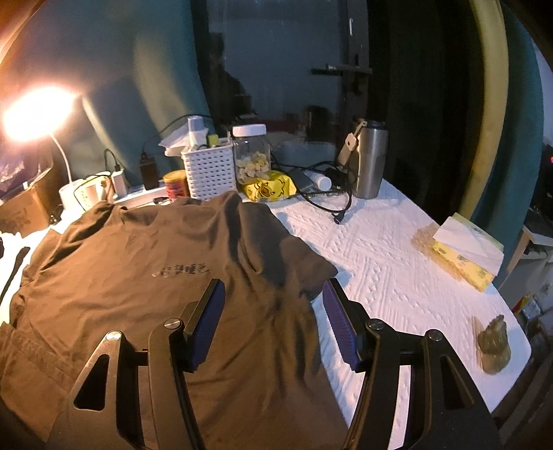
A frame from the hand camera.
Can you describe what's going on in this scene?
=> A large brown garment is spread across a white-covered table, with the dark fingers of a gripper reaching in from the bottom. Along the back are a lit lamp, a white basket, a clear jar with a white lid, a metal flask and some cables. Behind the table are dark glass and curtains.
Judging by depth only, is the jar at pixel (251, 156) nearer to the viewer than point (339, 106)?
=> Yes.
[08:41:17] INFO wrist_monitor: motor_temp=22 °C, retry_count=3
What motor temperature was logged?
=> 22 °C
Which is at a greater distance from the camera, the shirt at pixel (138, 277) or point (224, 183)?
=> point (224, 183)
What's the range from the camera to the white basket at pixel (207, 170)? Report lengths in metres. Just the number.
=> 0.382
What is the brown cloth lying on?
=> It is spread over a table with a white covering.
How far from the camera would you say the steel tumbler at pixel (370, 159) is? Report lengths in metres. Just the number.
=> 0.370
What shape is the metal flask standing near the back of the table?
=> A tall, upright cylinder
